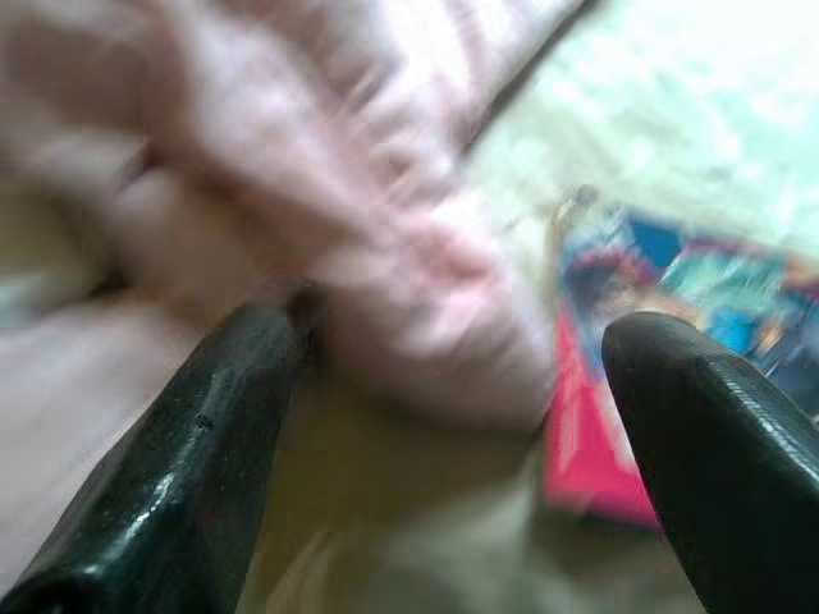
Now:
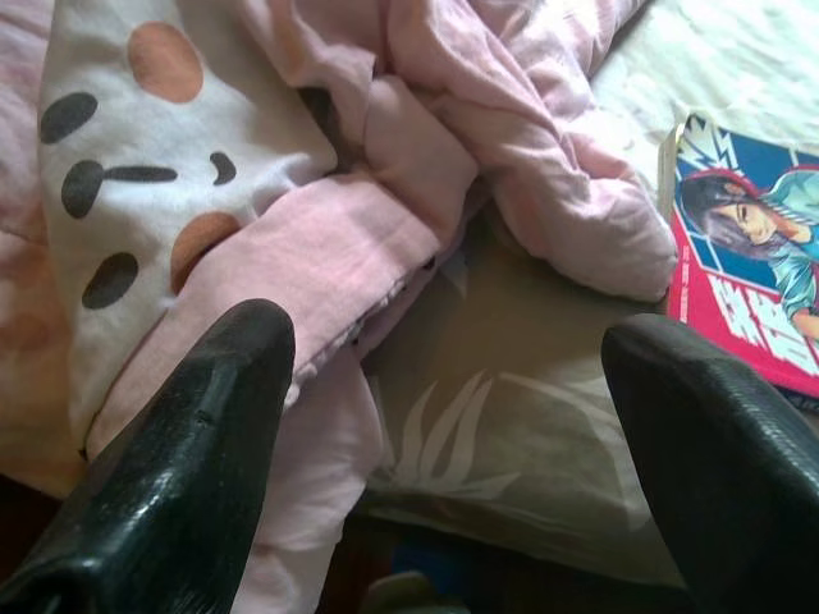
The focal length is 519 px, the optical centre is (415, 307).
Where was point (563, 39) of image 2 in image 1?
[429, 106]
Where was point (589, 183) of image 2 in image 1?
[438, 301]
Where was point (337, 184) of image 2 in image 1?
[83, 324]
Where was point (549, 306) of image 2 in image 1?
[407, 436]
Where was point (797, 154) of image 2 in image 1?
[690, 234]
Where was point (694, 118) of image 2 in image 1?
[583, 191]
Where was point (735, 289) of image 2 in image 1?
hidden
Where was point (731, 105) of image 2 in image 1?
[623, 175]
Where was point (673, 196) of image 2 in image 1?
[557, 288]
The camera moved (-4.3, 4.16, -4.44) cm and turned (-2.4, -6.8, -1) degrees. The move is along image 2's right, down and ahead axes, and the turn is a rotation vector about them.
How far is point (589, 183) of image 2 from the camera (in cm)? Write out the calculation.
Match in image 1: (438, 301)
Lens distortion: small
Corrected for the turn = (438, 301) rotated by (2.4, 6.8, 1) degrees = (501, 280)
Disparity in y = 280 - 183 = 97 px
Pixels from centre = 280 - 307 = -27 px
Depth = (focal length * move down - pixels from centre * move ahead) / disparity = (519 * 4.16 - (-27) * (-4.44)) / 97 = (2159.04 - 119.88) / 97 = 2039.16 / 97 = 21.0 cm
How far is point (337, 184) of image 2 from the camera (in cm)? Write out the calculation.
Match in image 1: (83, 324)
Lens distortion: small
Corrected for the turn = (83, 324) rotated by (2.4, 6.8, 1) degrees = (164, 297)
Disparity in x = 164 - 337 = -173 px
Pixels from centre = 164 - 415 = -251 px
Depth = (focal length * move right - pixels from centre * move ahead) / disparity = (519 * (-4.3) - (-251) * (-4.44)) / (-173) = (-2231.7 - 1114.44) / (-173) = -3346.14 / (-173) = 19.3 cm
